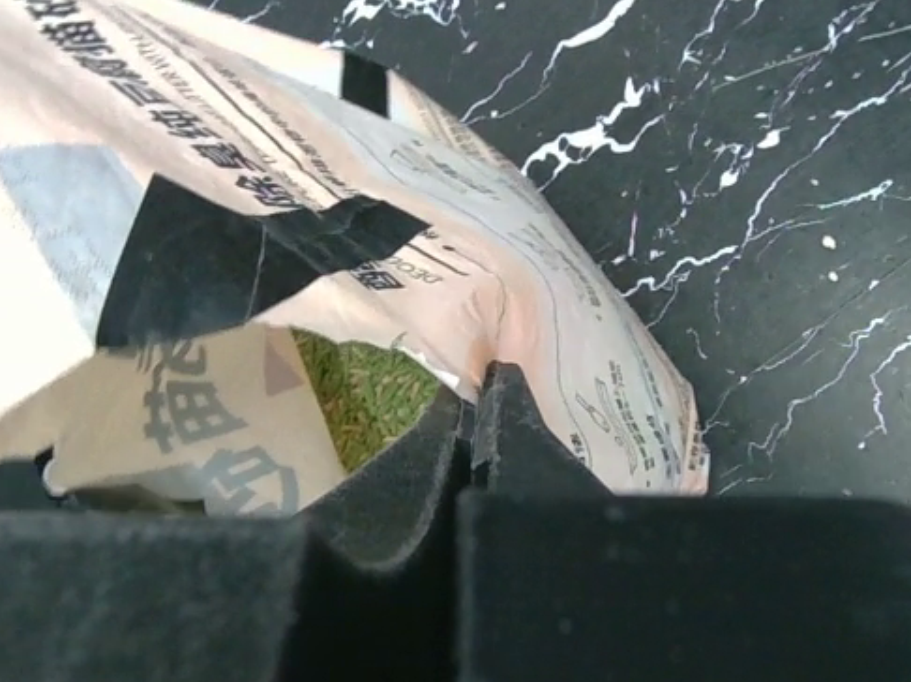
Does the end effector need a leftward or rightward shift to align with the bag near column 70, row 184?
left

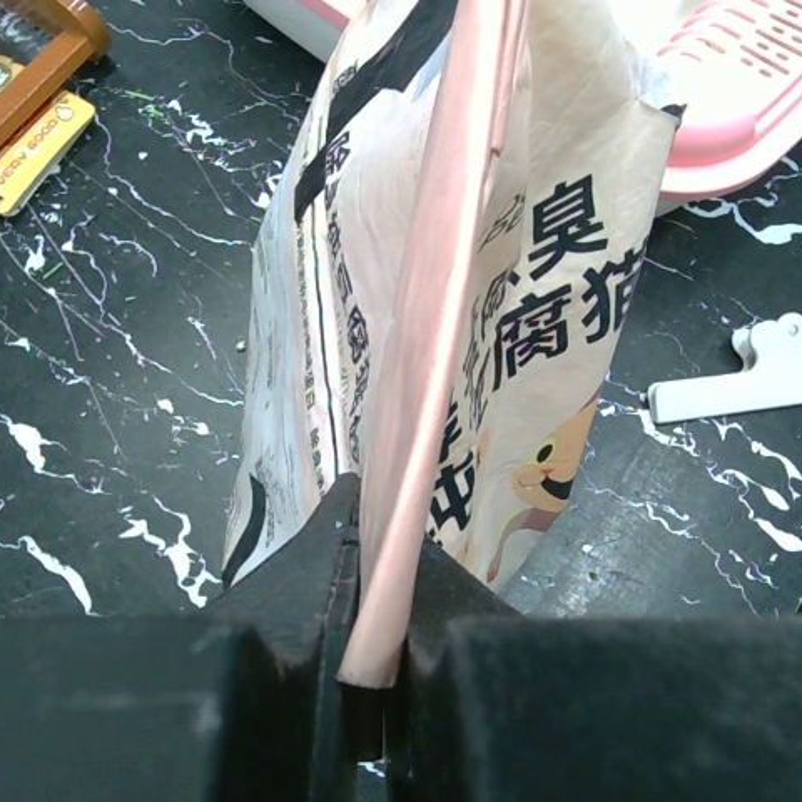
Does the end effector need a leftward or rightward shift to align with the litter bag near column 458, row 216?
right

